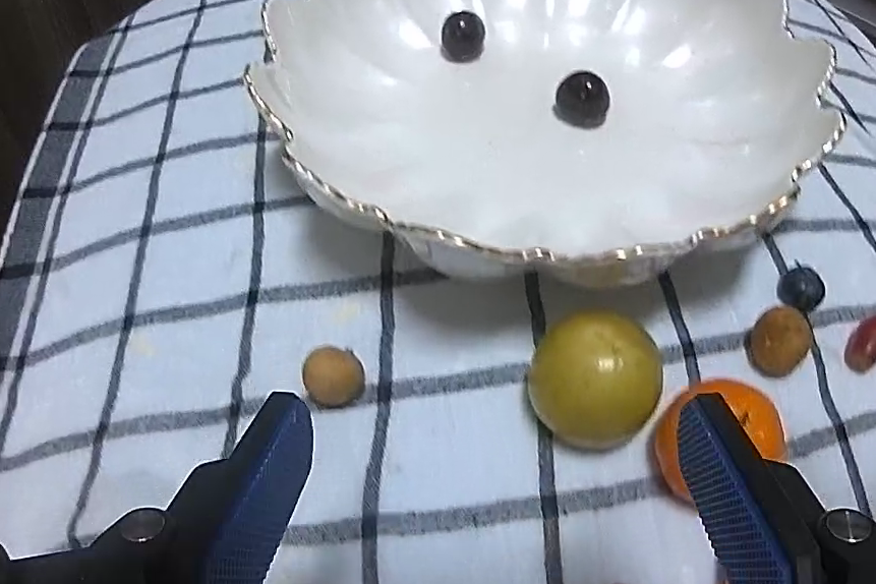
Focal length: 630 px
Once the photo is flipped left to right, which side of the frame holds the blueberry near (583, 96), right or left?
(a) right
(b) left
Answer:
(b) left
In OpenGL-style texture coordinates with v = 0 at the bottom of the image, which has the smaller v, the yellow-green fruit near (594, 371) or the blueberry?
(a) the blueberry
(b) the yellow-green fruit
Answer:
(b) the yellow-green fruit
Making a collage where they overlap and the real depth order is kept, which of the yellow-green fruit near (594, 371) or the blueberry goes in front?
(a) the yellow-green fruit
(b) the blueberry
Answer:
(a) the yellow-green fruit
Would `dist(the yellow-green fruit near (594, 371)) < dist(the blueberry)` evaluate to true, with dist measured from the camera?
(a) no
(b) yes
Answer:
(b) yes
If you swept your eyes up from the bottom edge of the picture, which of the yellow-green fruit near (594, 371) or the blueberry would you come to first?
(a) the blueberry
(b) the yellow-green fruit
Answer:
(b) the yellow-green fruit
